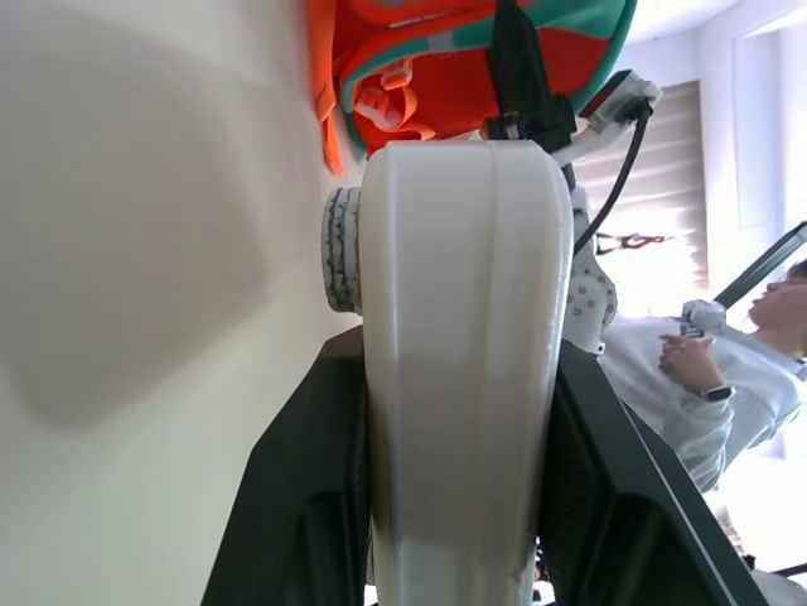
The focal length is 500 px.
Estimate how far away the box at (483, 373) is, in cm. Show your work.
Real size ≈ 2.5 cm
Edges: (366, 373), (555, 373)
Size in pixels = 555 - 366 = 189 px
Distance from the camera = focal length × real size / size in pixels = 500 × 2.5 / 189 = 6.6 cm
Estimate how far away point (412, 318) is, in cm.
6.3
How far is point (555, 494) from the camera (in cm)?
6.5
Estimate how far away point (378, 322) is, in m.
0.06
